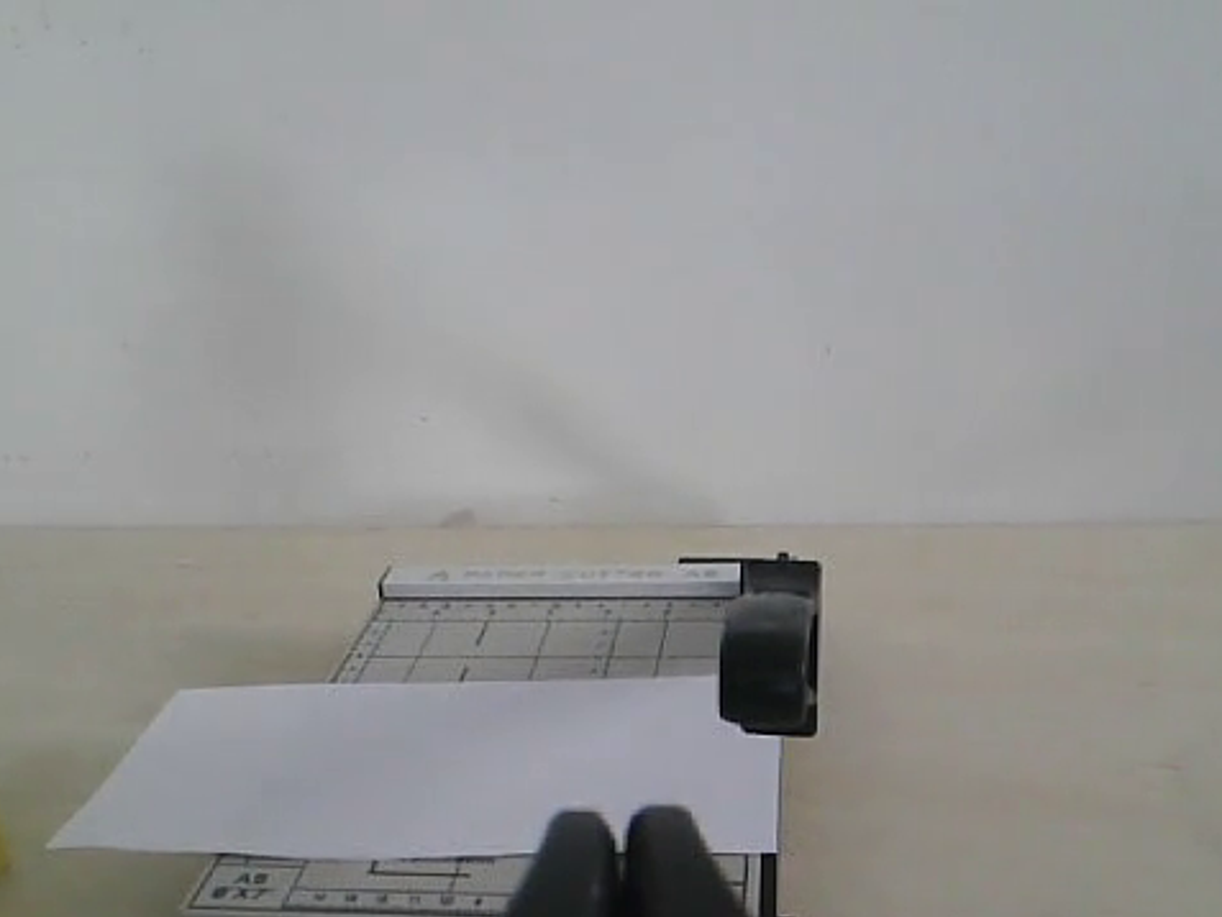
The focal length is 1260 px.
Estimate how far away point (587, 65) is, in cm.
61.1
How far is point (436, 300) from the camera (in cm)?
67.9
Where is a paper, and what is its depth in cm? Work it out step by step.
Position in the image: (318, 769)
Edge pixels: (112, 776), (778, 763)
Size in pixels = sqrt((778 - 112)^2 + (776 - 763)^2) = 666 px
True size ≈ 24.0 cm
Depth = focal length * true size / size in pixels = 1260 * 24.0 / 666 = 45.4 cm
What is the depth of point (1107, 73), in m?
0.580
